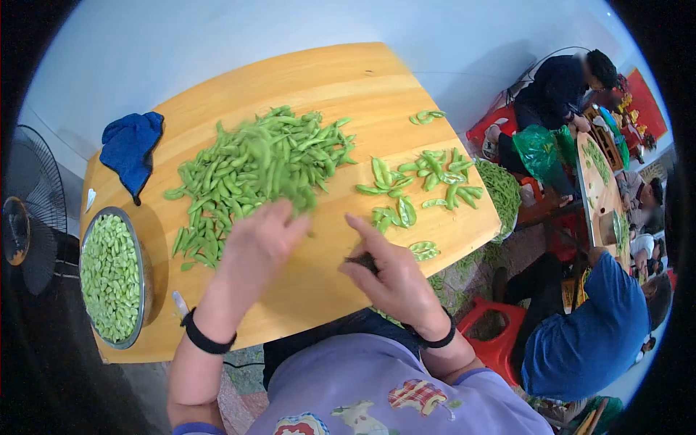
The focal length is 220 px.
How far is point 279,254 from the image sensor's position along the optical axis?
19.8 cm

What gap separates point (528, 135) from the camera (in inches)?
30.95

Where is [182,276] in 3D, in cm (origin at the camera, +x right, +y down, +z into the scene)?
(-26.4, 9.7, 28.5)

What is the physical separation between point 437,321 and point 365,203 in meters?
0.21

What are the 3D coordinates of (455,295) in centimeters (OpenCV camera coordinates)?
(60.6, 42.4, 104.4)

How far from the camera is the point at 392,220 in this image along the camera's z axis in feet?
1.10

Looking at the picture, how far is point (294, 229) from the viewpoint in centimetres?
22.0

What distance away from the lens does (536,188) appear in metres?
1.23

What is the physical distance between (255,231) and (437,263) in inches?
11.12

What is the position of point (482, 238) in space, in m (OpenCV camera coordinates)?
(0.259, 0.040, 0.358)

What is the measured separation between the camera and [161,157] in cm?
33.8

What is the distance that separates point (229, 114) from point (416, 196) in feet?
1.32

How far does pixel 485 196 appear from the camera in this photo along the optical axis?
378mm

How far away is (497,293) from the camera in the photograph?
1073 millimetres

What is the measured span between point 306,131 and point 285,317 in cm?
29.1

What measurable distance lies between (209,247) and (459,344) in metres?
0.41

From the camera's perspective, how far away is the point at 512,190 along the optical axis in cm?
88.3
